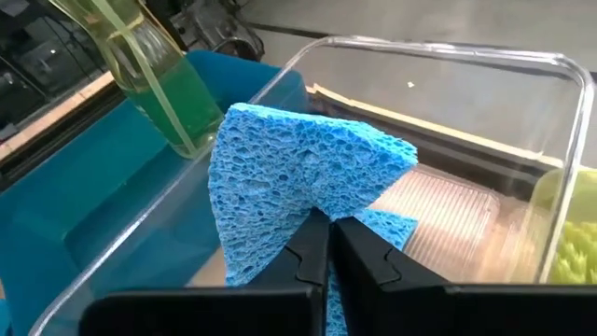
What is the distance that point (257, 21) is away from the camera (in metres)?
2.750

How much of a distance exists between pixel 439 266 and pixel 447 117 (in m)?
0.105

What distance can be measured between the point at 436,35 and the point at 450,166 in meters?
1.973

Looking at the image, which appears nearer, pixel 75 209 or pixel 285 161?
pixel 285 161

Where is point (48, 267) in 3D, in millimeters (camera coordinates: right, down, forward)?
(-217, 84, 253)

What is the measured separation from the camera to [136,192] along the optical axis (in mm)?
327

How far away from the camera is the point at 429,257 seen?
0.196 m

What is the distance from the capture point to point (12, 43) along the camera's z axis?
8.739ft

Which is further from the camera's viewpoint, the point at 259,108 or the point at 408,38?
the point at 408,38

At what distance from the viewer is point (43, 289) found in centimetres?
22.1

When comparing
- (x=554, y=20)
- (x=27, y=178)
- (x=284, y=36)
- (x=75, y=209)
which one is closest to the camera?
(x=27, y=178)

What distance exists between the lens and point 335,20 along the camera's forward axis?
237.0 cm

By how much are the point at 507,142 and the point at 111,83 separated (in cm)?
55.9

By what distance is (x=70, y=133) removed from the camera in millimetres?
425

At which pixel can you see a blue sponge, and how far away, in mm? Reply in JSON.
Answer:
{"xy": [298, 177], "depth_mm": 102}

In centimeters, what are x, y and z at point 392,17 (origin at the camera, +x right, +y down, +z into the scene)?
(63.9, -109.2, 215.5)

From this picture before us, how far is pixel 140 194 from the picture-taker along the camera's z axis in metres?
0.324

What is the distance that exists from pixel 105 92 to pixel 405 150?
0.535m
